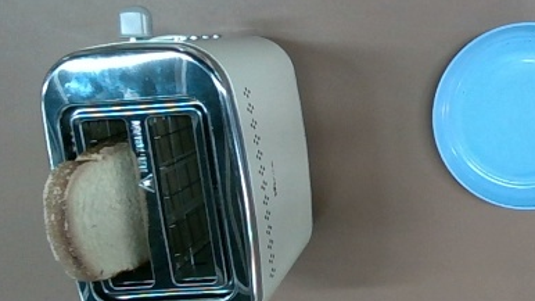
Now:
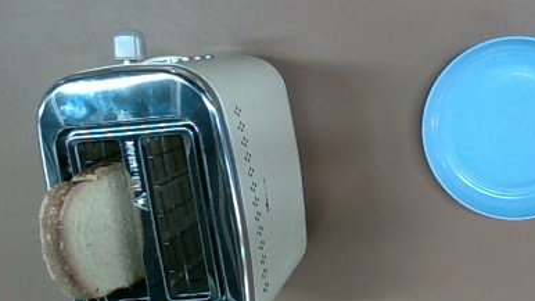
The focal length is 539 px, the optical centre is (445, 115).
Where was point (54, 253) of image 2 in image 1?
[58, 233]
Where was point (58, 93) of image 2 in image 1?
[63, 70]
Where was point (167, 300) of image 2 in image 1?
[172, 283]
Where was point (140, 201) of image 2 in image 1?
[146, 183]
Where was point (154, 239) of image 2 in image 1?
[160, 221]
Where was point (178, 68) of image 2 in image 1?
[186, 47]
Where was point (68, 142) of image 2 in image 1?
[72, 120]
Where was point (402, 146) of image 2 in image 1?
[411, 132]
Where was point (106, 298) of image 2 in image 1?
[110, 281]
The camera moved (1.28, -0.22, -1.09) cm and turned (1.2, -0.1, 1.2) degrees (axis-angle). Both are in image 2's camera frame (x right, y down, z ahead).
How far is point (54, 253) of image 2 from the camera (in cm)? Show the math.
In image 1: (58, 233)
Lens distortion: small
Corrected for the turn = (58, 233) rotated by (-1.2, 0.1, -1.2) degrees = (60, 253)
Parallax in x = 60 − 54 = 6 px, too small to triangulate
Depth by eye ≈ 38.6 cm
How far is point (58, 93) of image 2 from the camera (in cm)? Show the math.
In image 1: (63, 70)
Lens distortion: small
Corrected for the turn = (63, 70) rotated by (-1.2, 0.1, -1.2) degrees = (64, 89)
Parallax in x = 64 − 58 = 6 px, too small to triangulate
Depth by eye ≈ 41.5 cm
